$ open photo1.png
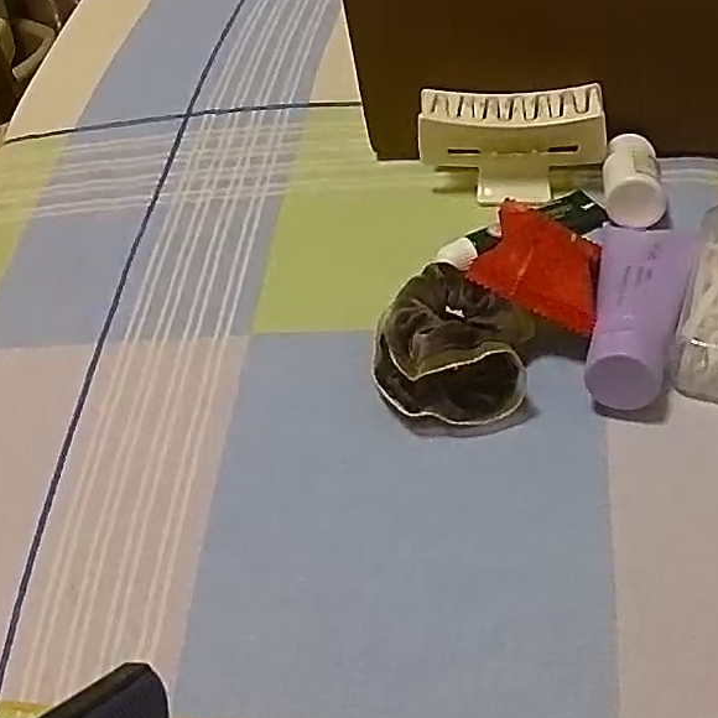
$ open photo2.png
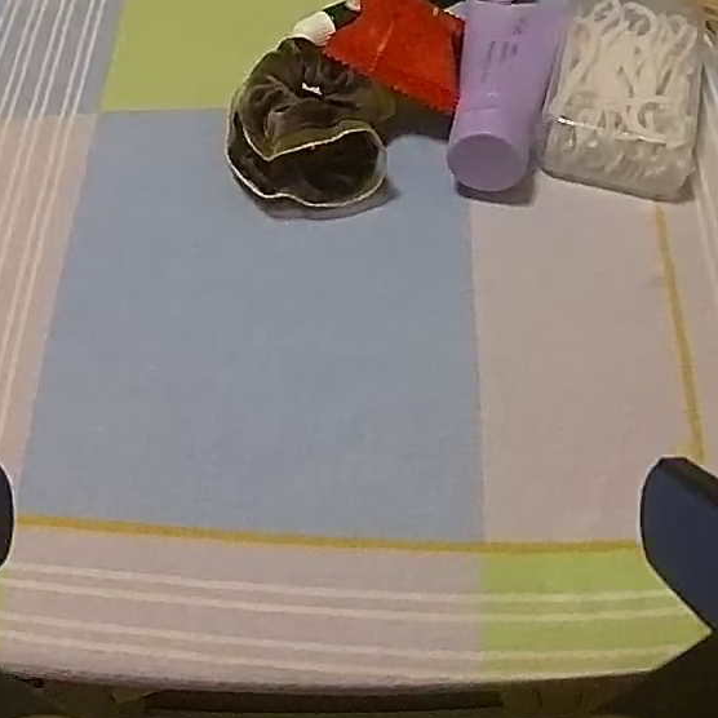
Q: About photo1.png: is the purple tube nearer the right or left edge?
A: Right.
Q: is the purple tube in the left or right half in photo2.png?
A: Right.
